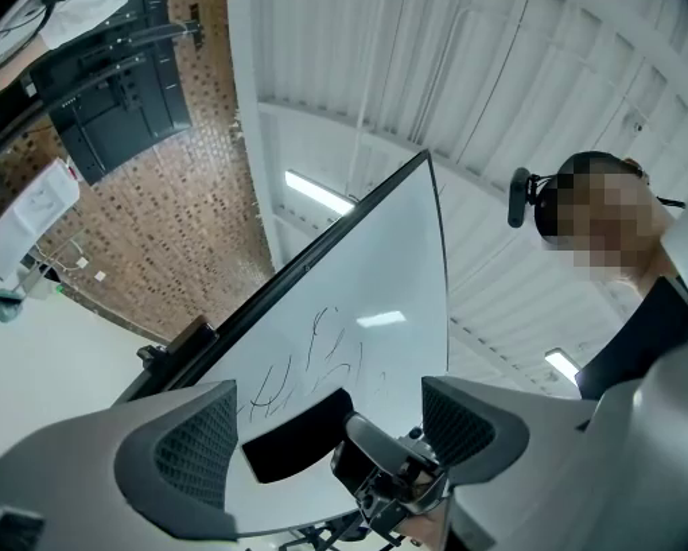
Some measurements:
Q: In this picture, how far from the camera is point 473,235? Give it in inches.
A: 66.5 in
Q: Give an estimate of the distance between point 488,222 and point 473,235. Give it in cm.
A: 18.6 cm
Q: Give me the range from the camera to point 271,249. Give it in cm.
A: 357.2 cm
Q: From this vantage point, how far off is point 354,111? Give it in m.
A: 1.501 m
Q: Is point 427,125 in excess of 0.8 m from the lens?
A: Yes
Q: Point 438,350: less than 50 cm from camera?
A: No
